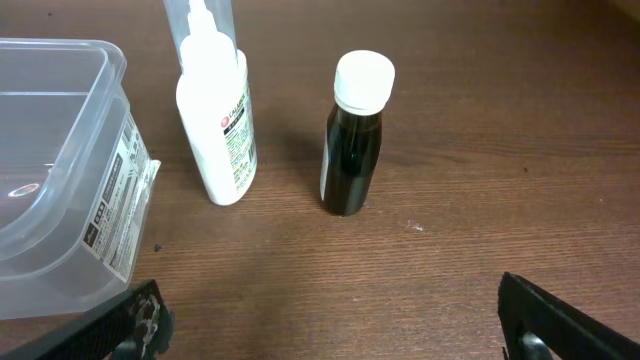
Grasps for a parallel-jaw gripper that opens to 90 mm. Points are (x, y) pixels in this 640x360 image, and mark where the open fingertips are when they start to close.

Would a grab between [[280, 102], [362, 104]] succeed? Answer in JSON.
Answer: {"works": false, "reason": "finger_hits_object"}

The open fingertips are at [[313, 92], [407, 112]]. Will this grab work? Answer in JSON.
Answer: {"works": true}

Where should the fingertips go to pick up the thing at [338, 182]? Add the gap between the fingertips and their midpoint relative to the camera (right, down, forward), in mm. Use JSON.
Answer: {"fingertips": [[312, 109], [400, 126]], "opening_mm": 51, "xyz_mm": [22, -35, 185]}

